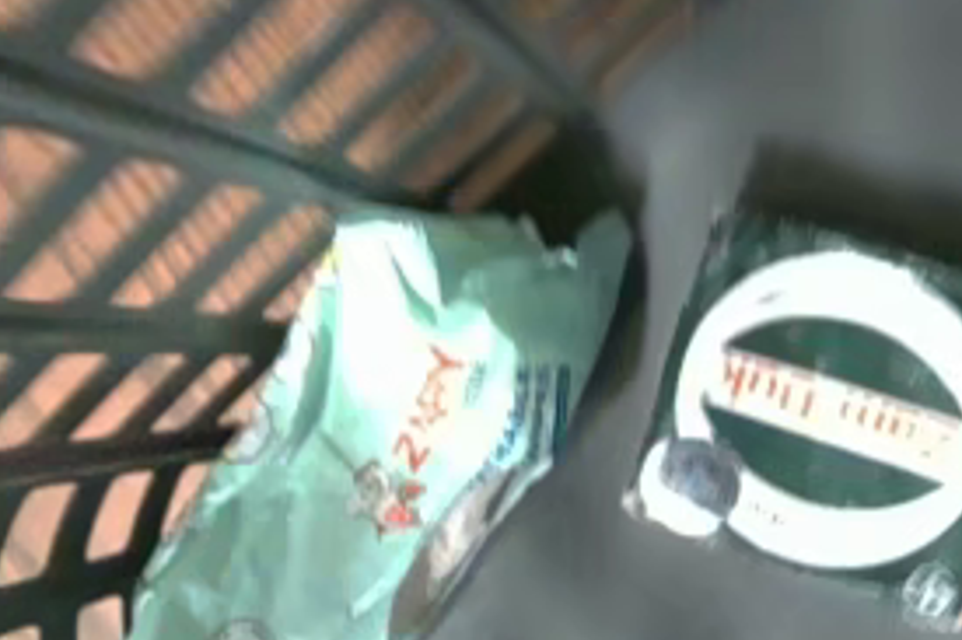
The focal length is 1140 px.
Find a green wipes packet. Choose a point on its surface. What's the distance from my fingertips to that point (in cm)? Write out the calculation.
Where the fingertips would meet: at (452, 603), depth ≈ 9.5 cm
Green wipes packet: at (390, 456), depth ≈ 20.7 cm
Ahead = object depth − fingertip depth = 20.7 − 9.5 = 11.2 cm
Right of the fingertips ≈ -1.2 cm
Down from the fingertips ≈ 1.3 cm
Total distance = √(ahead² + right² + down²) = √(11.2² + (-1.2)² + 1.3²) = 11.3 cm
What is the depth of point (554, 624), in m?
0.246
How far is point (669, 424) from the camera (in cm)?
21.8
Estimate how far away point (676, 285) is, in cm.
24.1
